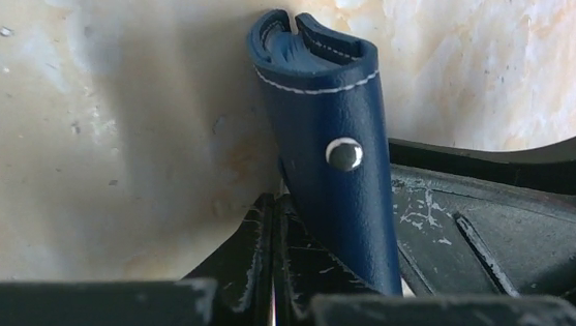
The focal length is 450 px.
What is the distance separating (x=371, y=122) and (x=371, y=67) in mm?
12

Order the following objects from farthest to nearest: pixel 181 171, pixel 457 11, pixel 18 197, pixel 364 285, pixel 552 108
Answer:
pixel 552 108 > pixel 457 11 > pixel 181 171 > pixel 18 197 > pixel 364 285

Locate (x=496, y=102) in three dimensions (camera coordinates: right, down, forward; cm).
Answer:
(11.7, -3.4, 25.2)

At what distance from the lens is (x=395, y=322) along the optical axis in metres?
0.032

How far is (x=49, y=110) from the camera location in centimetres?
10.2

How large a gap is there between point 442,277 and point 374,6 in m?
0.099

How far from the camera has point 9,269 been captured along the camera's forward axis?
0.104m

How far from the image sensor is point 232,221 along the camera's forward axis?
0.146 meters

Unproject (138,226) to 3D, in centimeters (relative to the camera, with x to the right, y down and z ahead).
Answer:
(-4.2, 1.8, 12.4)

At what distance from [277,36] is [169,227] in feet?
0.212

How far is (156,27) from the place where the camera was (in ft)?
0.373

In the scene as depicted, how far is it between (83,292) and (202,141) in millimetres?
100

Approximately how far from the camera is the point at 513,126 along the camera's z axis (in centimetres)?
27.5

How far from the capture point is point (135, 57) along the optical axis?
0.112 metres

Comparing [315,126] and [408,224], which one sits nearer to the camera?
[315,126]

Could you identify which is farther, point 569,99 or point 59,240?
point 569,99

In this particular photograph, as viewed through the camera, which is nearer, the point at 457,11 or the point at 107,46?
the point at 107,46

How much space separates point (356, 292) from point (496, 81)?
208 mm

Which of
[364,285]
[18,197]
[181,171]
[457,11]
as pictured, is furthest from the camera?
[457,11]

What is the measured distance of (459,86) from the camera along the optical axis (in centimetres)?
22.2

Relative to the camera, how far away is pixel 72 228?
0.112m

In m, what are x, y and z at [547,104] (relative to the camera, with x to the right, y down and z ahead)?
(0.175, -0.040, 0.304)

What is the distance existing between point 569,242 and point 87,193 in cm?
13.9
